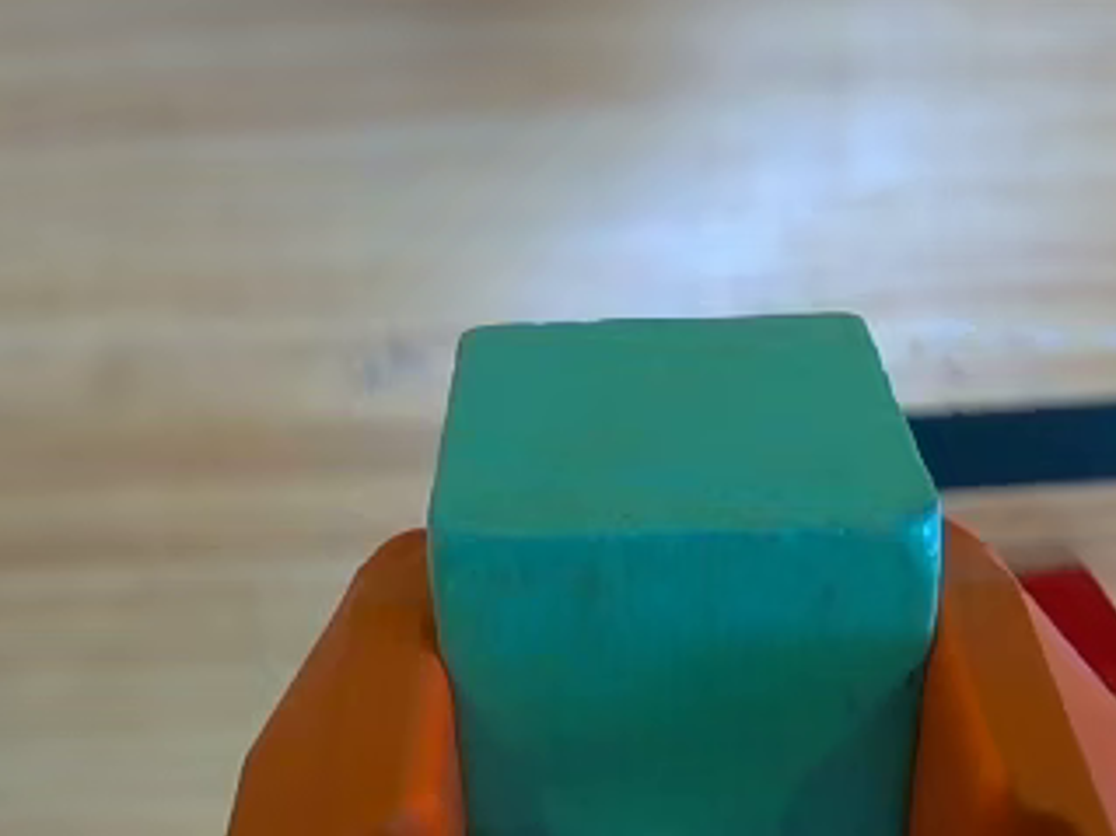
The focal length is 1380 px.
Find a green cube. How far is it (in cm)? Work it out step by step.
Position in the image: (683, 512)
Opposite edges: (436, 611), (936, 600)
Size in the image = sqrt((936 - 436)**2 + (611 - 600)**2) = 500 px
Real size ~ 4.1 cm
Distance from the camera = focal length * real size / size in the image = 1380 * 4.1 / 500 = 11.3 cm
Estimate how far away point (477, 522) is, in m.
0.112
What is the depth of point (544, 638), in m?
0.115
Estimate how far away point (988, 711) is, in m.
0.106
